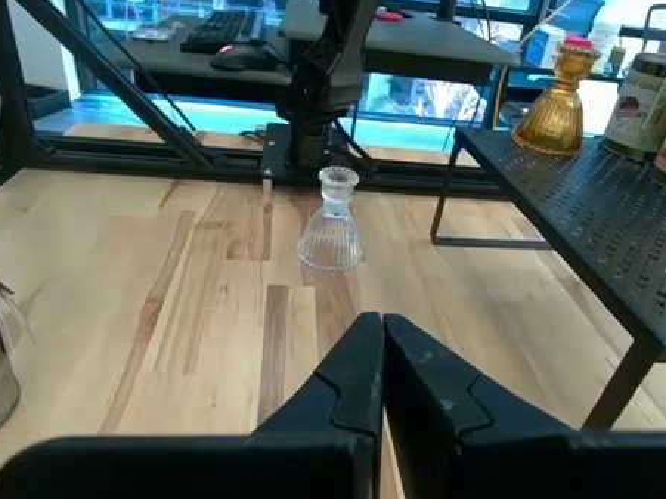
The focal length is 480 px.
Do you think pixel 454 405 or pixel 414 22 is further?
pixel 414 22

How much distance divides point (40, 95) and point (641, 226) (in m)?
3.96

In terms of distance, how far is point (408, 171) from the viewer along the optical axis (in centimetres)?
70.2

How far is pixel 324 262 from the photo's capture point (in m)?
0.49

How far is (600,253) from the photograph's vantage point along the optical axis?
292 millimetres

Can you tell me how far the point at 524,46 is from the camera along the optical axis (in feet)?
7.31

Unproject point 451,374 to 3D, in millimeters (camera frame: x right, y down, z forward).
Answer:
(18, 19, 73)

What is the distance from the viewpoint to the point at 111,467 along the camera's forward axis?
35 millimetres

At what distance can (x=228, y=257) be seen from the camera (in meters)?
0.49

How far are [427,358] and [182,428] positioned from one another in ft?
0.92

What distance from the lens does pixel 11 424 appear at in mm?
304

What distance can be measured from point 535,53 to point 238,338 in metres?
2.27

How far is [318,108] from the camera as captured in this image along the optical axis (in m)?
0.57

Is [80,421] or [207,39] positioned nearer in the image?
[80,421]

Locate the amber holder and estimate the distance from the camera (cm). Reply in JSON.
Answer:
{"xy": [551, 115], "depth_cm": 44.6}

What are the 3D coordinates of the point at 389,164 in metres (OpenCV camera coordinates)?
(0.083, -0.125, 0.703)

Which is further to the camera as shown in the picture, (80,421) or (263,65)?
(263,65)

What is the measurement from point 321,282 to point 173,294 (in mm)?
137
